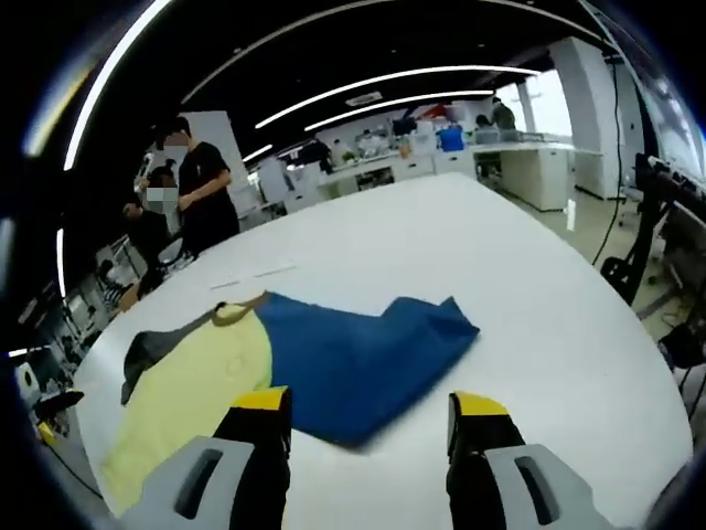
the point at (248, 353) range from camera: 24.3 centimeters.
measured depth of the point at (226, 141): 249.9 centimeters.
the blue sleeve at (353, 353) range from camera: 19.7 centimeters.
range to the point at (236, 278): 49.7 centimeters.
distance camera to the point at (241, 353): 24.8 centimeters.
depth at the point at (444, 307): 20.9 centimeters.
